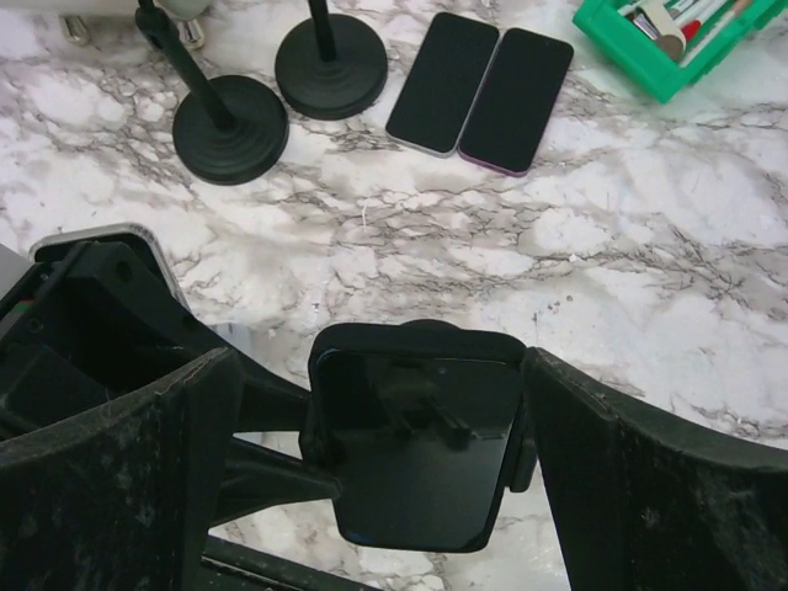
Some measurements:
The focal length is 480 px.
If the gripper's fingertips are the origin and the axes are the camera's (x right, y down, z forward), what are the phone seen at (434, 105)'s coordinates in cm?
(4.0, -20.4, 31.0)
